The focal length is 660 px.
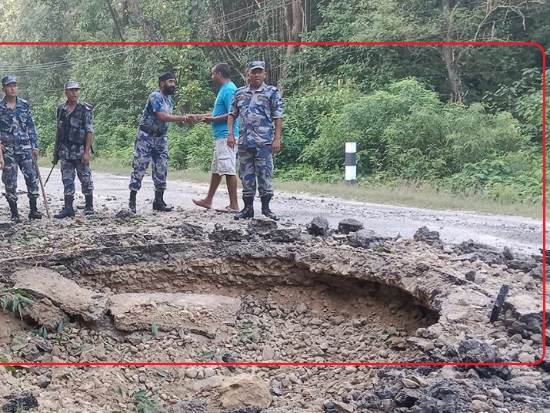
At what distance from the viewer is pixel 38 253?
5805 mm

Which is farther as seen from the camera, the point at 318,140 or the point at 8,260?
the point at 318,140

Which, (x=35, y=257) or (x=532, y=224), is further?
(x=532, y=224)

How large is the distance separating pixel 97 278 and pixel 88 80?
1.85m

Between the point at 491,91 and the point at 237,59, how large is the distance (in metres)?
2.63

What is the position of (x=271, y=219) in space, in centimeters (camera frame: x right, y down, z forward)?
(-3, 13, 694)

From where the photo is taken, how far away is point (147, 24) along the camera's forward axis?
279 inches

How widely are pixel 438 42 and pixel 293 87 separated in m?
1.55

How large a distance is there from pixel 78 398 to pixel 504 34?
22.2 ft

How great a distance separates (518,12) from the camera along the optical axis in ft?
30.7

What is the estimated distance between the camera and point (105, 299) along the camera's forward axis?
508 cm

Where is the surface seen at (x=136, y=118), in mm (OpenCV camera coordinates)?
(-1432, -911, 6837)

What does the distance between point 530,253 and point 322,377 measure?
2.80 metres

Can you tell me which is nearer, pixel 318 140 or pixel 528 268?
pixel 528 268

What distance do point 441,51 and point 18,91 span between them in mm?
4011

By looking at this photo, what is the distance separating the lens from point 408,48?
6.60m

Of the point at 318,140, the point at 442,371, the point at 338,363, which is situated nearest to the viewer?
the point at 442,371

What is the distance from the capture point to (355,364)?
4.41 meters

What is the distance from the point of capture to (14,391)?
3544 mm

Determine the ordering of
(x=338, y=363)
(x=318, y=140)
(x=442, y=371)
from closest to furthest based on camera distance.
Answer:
1. (x=442, y=371)
2. (x=338, y=363)
3. (x=318, y=140)

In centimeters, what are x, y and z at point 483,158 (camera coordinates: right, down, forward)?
(210, -48, 675)

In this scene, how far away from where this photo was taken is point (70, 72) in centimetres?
601

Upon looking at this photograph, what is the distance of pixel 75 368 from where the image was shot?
14.1 ft
